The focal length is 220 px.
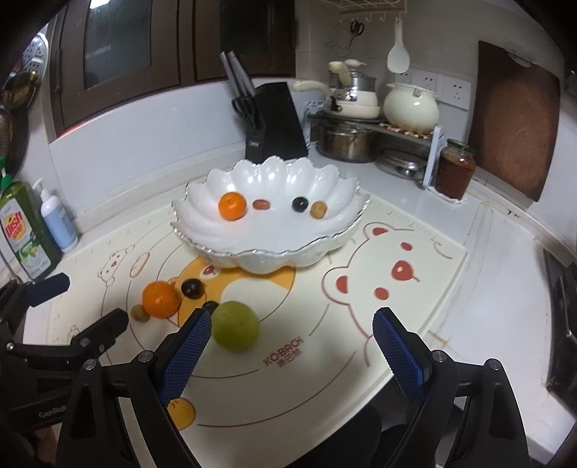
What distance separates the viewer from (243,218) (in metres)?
0.36

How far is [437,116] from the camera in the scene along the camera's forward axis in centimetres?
41.2

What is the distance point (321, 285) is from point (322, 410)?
0.15m

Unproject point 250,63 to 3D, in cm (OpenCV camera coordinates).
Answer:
(-12.6, -56.4, 49.9)

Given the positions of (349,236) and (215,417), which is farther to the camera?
(349,236)

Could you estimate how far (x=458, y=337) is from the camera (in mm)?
193

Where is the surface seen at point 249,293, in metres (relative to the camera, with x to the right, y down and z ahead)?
(-0.051, 0.054, 0.258)

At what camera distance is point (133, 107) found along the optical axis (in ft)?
1.09

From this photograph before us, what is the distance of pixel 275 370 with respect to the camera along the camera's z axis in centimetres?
18.6

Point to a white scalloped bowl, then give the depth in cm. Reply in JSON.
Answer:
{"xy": [202, 230], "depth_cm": 31.9}

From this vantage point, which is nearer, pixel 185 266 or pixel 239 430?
pixel 239 430

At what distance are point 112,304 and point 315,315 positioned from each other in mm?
279

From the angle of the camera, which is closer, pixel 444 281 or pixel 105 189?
pixel 444 281

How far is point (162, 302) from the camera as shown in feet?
0.69

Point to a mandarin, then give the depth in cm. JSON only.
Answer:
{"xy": [160, 299], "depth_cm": 21.1}

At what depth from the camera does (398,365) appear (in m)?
0.08

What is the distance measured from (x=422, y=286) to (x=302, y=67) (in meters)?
0.75

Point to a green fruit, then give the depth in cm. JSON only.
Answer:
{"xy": [235, 325], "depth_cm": 18.3}

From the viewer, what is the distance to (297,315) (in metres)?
0.23

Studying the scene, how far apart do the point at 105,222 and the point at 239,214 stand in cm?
37.2
